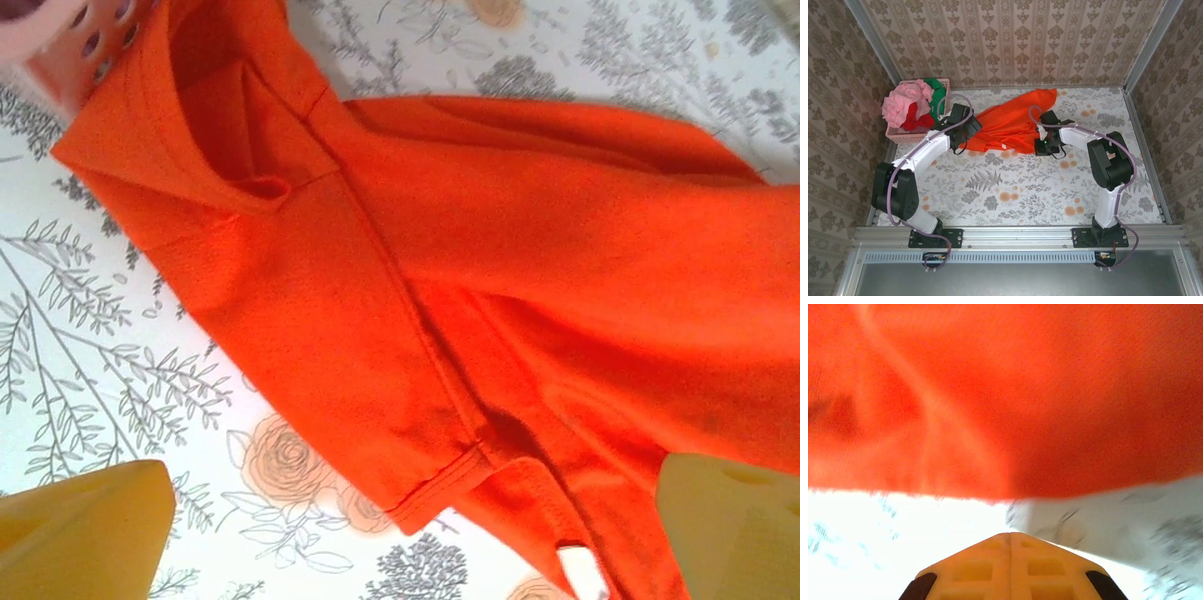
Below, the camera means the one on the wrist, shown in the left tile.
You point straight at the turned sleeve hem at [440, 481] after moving 1.4 centimetres right and 9.1 centimetres down.
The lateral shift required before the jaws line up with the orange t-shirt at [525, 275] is 5.2 centimetres right.
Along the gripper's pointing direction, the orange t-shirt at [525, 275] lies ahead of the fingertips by 13.2 centimetres.
